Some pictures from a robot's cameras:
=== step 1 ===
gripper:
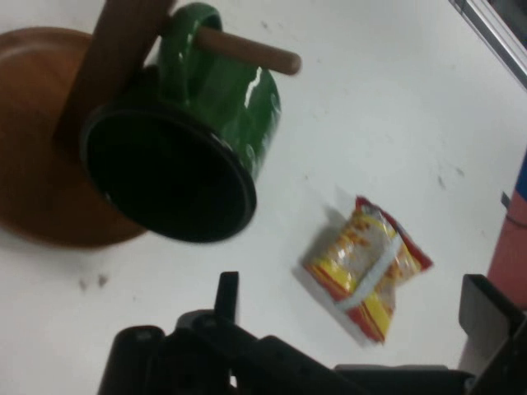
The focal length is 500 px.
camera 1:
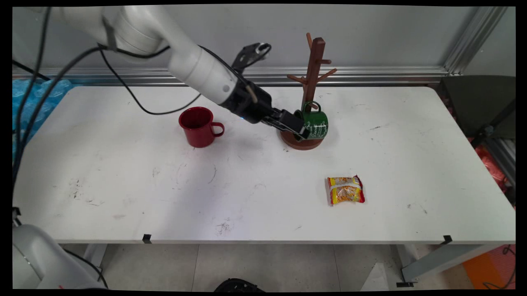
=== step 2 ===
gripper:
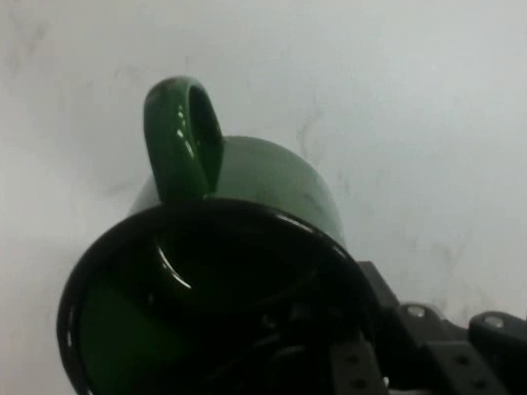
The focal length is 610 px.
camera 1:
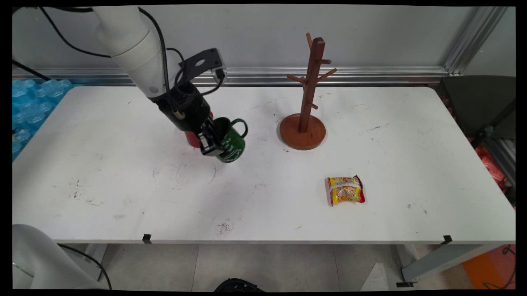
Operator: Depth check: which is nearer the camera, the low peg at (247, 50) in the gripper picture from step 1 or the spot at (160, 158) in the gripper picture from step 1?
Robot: the low peg at (247, 50) in the gripper picture from step 1
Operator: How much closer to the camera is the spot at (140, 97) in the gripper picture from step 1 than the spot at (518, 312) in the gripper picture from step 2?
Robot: 14.1 cm
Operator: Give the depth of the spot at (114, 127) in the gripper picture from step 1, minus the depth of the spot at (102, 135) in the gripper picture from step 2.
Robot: -9.8 cm
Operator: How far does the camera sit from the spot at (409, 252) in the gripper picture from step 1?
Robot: about 39.8 cm
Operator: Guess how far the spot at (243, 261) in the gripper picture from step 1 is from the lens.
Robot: about 35.7 cm
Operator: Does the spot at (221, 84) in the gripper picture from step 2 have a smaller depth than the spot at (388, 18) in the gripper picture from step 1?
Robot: yep
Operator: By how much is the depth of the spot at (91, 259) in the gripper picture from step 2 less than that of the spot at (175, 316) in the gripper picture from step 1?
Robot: 17.3 cm
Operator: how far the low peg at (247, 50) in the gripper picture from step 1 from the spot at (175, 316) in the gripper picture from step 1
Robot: about 18.2 cm
